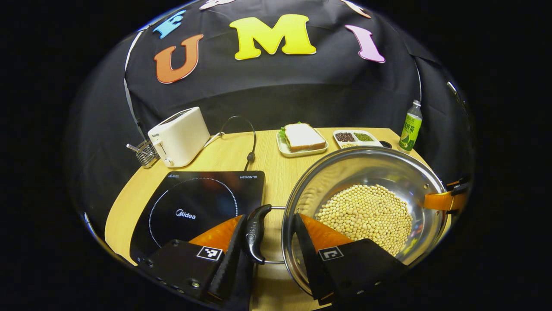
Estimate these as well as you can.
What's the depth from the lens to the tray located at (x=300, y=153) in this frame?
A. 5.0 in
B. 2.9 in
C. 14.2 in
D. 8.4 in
C.
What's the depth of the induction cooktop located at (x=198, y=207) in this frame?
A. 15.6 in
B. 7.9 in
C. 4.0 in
B.
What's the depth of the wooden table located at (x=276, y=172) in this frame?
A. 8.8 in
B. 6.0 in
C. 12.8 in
C.
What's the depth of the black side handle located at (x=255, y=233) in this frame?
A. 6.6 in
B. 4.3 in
B.
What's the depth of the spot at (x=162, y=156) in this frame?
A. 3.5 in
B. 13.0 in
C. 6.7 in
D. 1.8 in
B.
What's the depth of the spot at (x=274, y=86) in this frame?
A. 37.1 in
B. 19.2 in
B.
